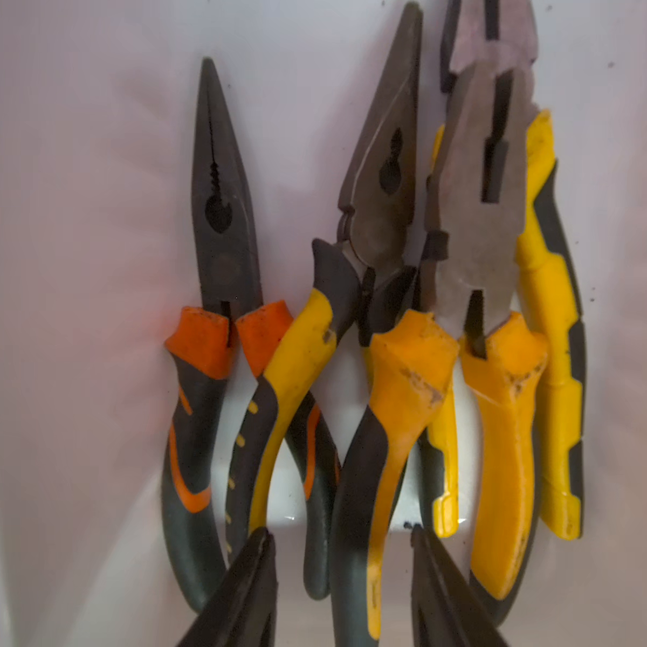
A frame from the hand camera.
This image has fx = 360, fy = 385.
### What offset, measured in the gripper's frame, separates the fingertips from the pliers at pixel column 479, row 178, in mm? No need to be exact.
31 mm to the right, 80 mm up and 33 mm forward.

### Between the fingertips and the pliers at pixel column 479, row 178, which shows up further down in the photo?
The fingertips.

